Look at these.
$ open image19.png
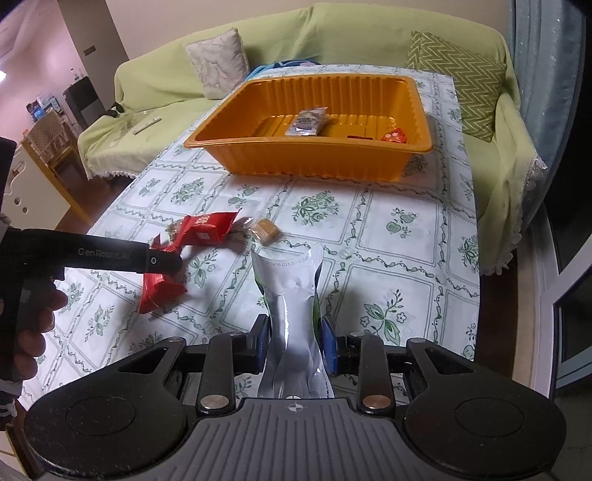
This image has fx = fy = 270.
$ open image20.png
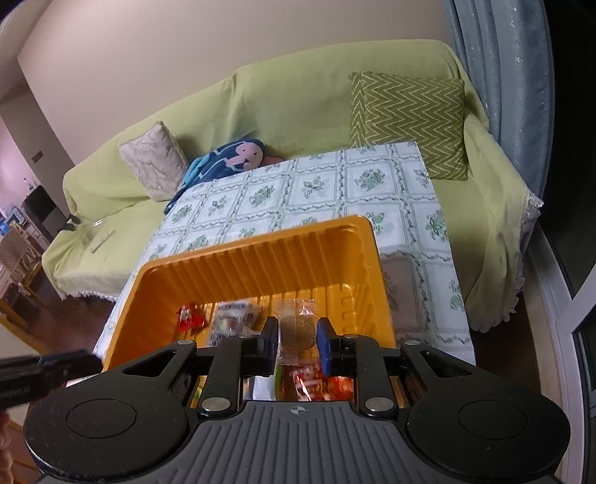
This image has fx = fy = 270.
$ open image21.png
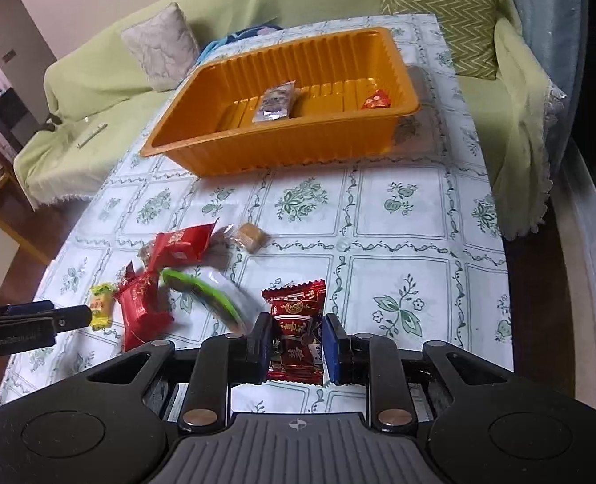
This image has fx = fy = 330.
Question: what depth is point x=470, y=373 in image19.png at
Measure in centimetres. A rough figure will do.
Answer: ~6 centimetres.

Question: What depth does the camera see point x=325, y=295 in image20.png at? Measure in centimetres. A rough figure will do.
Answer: ~28 centimetres.

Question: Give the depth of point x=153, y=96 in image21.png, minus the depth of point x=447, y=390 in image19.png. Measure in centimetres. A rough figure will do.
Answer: 147 centimetres.

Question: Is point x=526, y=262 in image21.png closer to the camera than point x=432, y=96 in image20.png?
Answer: No.

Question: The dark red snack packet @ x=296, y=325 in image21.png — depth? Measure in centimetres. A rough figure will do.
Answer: ~13 centimetres.

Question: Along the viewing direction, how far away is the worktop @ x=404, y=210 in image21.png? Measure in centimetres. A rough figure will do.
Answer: ~26 centimetres.

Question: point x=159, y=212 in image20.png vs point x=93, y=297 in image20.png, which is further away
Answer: Point x=93, y=297 in image20.png.

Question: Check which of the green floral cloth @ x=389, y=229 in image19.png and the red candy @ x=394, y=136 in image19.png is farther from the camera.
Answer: The red candy.

